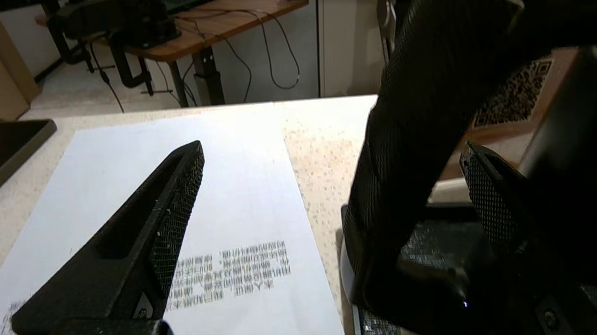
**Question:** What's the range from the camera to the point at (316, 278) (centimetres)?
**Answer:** Roughly 21.9 cm.

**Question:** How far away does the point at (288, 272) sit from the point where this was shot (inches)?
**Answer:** That's 8.8 in.

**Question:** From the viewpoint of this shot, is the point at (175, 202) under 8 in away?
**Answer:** yes

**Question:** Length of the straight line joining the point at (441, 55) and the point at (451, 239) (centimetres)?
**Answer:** Looks like 19.1 cm.

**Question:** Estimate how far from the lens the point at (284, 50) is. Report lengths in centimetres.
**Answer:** 158.7 cm.

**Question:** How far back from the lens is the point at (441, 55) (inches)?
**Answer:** 2.7 in from the camera.

